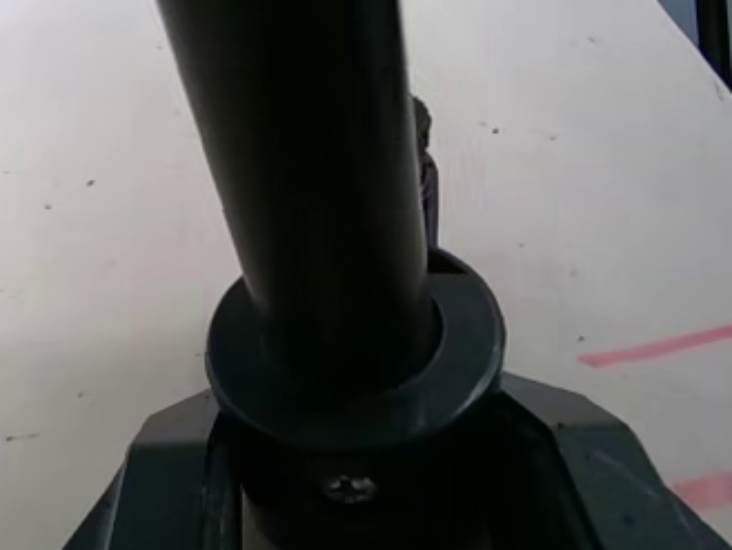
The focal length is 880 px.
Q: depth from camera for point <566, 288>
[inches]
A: Close to 4.5 in.
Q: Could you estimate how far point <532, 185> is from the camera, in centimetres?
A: Roughly 12.8 cm.
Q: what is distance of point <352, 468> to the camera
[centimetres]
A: I'd estimate 7.5 cm.
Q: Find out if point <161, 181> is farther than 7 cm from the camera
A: yes
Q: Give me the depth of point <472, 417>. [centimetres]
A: I'd estimate 7.8 cm.
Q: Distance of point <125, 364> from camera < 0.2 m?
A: yes
